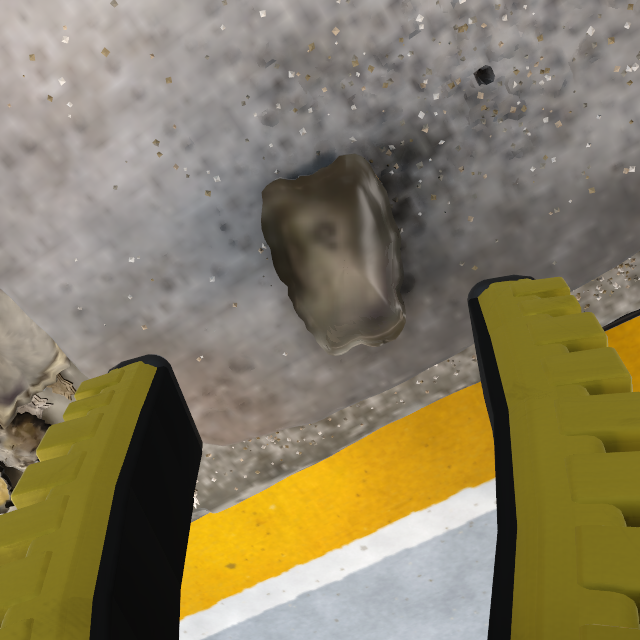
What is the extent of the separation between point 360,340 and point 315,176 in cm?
5.8

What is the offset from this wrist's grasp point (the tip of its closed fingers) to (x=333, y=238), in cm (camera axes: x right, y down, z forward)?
(0.3, -4.1, 6.7)

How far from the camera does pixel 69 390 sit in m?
0.285

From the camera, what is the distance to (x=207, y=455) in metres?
0.301

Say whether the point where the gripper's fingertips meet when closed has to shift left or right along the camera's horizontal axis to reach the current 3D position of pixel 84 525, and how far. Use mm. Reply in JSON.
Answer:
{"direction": "left", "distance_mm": 37}

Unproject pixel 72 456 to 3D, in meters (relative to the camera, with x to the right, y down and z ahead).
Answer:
(-0.044, 0.024, 0.108)

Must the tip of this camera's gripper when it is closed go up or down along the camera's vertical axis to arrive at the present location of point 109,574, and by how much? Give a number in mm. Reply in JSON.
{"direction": "down", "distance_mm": 21}

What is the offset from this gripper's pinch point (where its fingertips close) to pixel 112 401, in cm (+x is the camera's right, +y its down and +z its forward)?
(-4.4, 0.2, -1.5)

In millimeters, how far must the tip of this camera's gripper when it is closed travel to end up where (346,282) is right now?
78

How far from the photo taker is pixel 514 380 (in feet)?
0.319

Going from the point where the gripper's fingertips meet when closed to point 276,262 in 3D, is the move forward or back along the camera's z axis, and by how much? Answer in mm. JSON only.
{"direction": "forward", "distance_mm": 66}

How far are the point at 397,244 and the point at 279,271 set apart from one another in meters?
0.040

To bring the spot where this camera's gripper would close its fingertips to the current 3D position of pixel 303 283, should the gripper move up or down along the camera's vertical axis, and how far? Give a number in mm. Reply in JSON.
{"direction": "up", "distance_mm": 27}

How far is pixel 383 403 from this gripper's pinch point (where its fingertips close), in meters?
0.152

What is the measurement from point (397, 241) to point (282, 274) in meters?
0.040

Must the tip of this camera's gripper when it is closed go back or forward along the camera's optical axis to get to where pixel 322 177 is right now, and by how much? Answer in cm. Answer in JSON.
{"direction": "forward", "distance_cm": 5.4}

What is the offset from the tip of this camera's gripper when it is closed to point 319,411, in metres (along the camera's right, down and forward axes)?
(-0.002, 0.022, 0.103)

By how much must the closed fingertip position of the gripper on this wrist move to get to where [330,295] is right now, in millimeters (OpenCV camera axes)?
(2, -23, 74)

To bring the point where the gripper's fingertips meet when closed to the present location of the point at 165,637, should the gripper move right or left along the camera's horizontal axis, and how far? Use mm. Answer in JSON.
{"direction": "left", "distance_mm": 26}

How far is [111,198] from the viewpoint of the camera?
206mm
